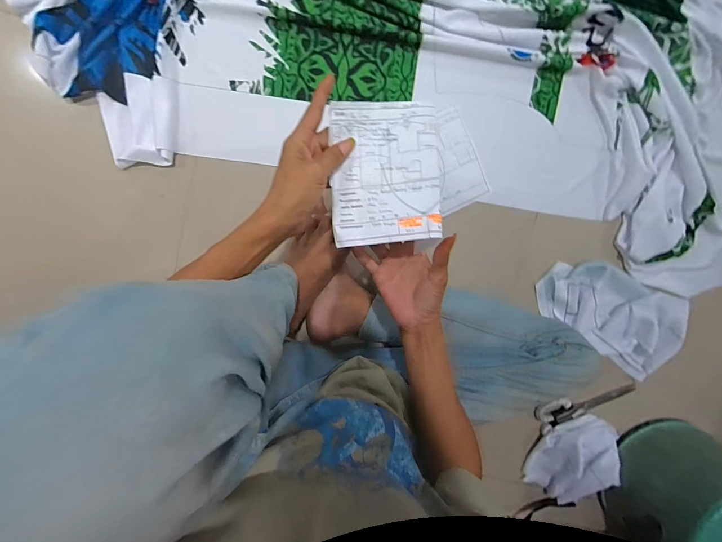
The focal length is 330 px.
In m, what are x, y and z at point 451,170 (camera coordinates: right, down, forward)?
(0.155, -0.173, 0.567)

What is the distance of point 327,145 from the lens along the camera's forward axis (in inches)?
14.42

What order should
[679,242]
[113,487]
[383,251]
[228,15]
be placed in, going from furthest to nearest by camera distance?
[679,242] → [228,15] → [383,251] → [113,487]

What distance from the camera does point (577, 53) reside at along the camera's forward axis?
1.763 feet

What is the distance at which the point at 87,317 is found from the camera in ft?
0.440

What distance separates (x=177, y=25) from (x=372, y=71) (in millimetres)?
315

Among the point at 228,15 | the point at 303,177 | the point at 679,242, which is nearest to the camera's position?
the point at 303,177

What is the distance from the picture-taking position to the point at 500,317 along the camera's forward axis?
1.830ft

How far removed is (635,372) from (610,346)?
9.1cm

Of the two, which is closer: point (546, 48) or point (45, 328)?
point (45, 328)

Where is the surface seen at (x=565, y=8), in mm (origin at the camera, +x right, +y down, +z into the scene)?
(318, -407, 512)

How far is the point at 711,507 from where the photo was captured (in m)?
0.577

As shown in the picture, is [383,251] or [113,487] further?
[383,251]

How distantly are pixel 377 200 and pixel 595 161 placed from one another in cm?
46.4

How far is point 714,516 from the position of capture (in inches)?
21.95

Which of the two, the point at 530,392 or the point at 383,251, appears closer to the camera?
the point at 383,251

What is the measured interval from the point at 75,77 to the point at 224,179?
0.863 ft

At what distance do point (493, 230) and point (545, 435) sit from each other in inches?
17.07

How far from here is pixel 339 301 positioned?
1.783ft

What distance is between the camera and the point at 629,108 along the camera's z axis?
0.560 m

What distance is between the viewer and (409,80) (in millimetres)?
550

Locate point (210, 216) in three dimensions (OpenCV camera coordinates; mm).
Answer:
(-260, -94, 570)

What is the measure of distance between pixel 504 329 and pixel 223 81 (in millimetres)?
610
